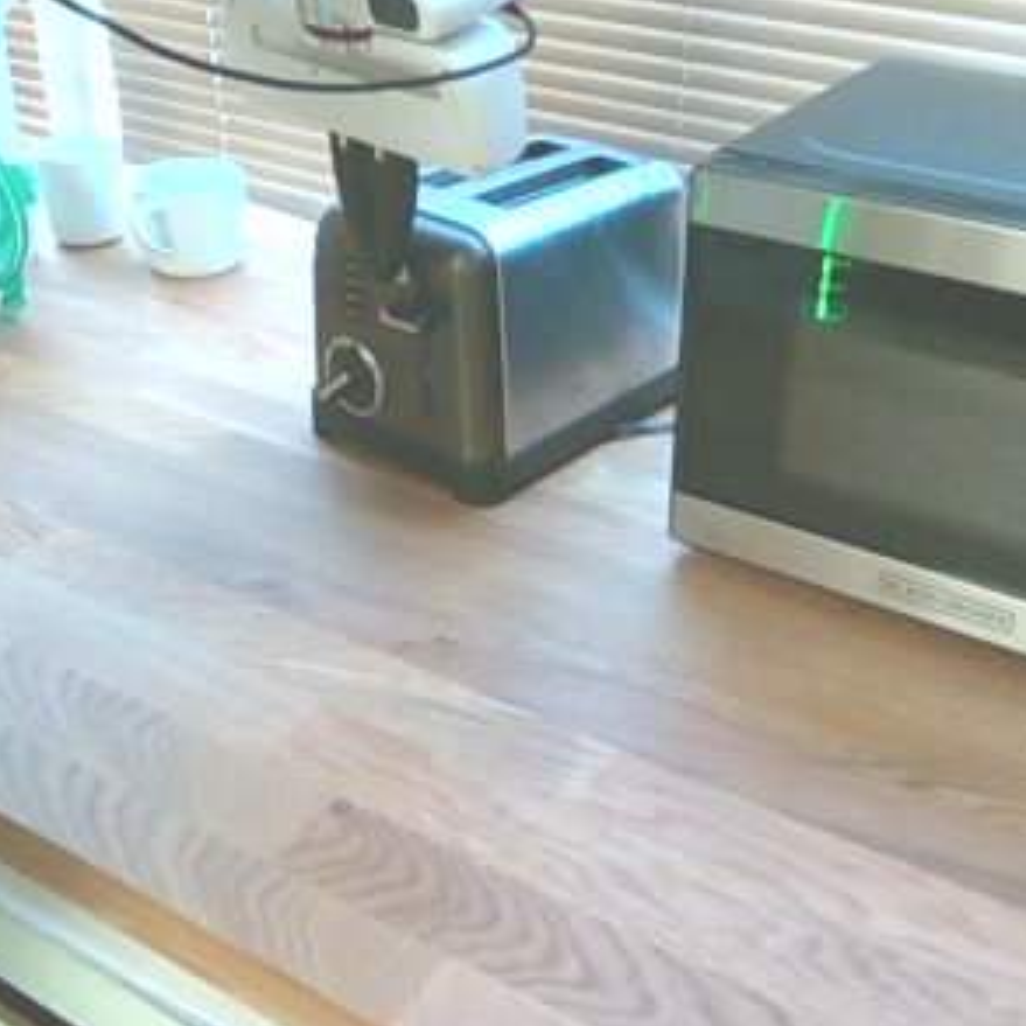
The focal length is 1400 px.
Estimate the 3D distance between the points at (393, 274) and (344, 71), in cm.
12.9
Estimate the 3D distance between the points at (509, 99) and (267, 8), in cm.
15.7
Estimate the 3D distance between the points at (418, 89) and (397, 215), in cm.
9.7
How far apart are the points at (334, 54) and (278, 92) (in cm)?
5.9
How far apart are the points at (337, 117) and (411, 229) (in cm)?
8.1
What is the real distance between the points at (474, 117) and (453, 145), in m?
0.030
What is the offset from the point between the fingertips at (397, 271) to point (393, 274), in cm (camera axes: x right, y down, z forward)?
-0.1, 0.4, -1.4
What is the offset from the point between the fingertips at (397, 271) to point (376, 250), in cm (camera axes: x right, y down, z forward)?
-1.1, -1.0, -1.7
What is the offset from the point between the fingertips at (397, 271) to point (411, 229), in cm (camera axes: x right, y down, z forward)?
1.1, -2.1, -2.4
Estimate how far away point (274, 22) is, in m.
0.771
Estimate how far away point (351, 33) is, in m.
0.720
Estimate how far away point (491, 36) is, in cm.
69.9
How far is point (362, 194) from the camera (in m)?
0.811
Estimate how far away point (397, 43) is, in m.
0.700
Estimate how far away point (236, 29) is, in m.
0.791
